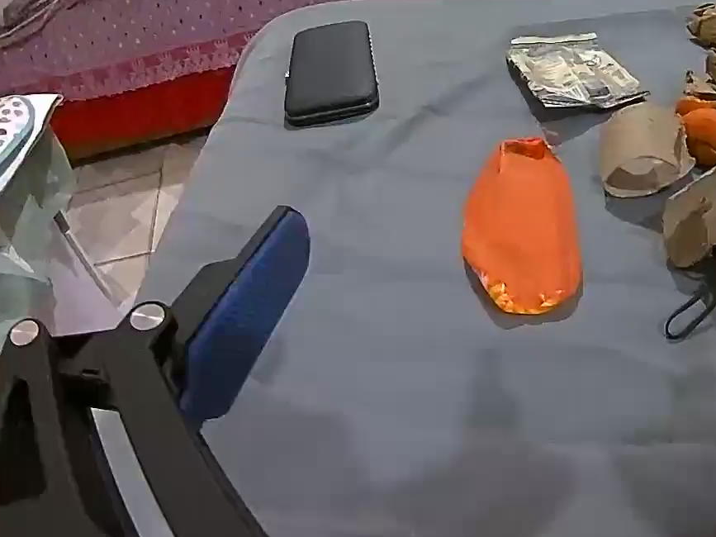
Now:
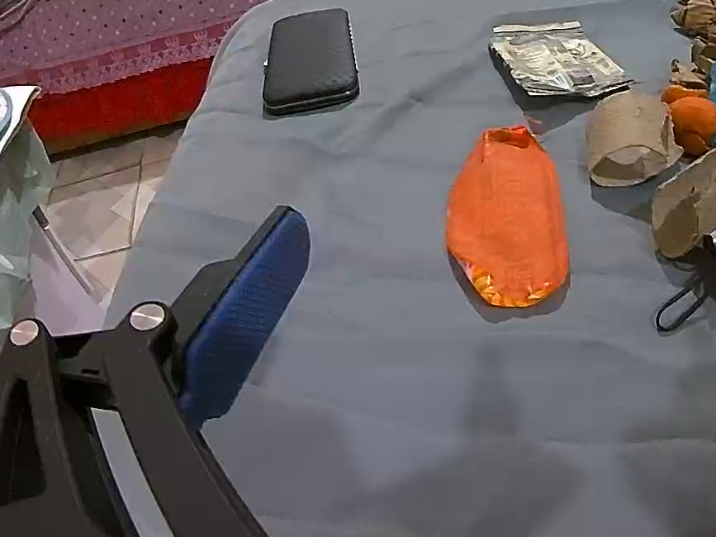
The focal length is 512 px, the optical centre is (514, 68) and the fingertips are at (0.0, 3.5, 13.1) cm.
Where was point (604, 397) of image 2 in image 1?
[610, 401]
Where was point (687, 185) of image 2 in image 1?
[698, 196]
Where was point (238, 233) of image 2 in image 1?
[243, 236]
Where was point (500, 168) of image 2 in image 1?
[515, 178]
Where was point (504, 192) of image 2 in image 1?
[518, 202]
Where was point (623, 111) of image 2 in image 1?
[637, 123]
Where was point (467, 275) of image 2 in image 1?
[482, 283]
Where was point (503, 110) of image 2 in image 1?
[519, 121]
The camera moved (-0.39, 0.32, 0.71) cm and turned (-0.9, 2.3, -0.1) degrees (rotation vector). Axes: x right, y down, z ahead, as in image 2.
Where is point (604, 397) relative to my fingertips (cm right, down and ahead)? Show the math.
Match in image 1: (610, 401)
Lens distortion: too large to triangulate
Estimated depth ≈ 18.8 cm
Right of the camera ≈ 3.9 cm
Down from the camera ≈ 14.4 cm
Offset = (right, down, depth) − fingertips = (3.9, 14.4, 18.8) − (0.0, 3.5, 13.1) = (3.9, 10.9, 5.7) cm
Between the fingers? no
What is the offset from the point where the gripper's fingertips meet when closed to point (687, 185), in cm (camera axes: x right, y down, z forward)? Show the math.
Match in image 1: (698, 196)
Lens distortion: too large to triangulate
Estimated depth ≈ 24.9 cm
Right of the camera ≈ 8.9 cm
Down from the camera ≈ 6.0 cm
Offset = (right, down, depth) − fingertips = (8.9, 6.0, 24.9) − (0.0, 3.5, 13.1) = (8.9, 2.5, 11.8) cm
Between the fingers? no
